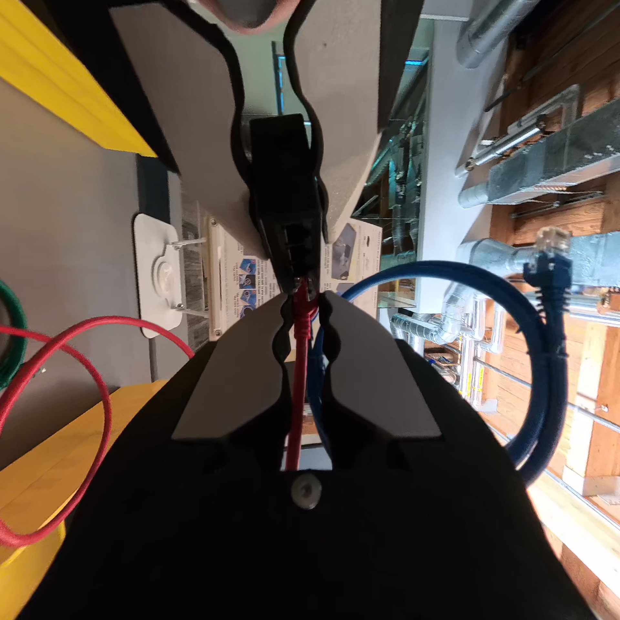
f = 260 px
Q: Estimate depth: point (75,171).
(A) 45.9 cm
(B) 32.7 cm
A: B
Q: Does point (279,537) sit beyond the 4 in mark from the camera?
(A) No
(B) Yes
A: A
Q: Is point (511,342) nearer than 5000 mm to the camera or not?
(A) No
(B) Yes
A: B
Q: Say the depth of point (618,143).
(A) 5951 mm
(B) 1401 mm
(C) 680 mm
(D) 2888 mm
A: B
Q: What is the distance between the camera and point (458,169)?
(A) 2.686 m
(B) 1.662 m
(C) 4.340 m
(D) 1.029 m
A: A
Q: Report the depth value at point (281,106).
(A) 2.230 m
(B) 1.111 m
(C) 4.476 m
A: C
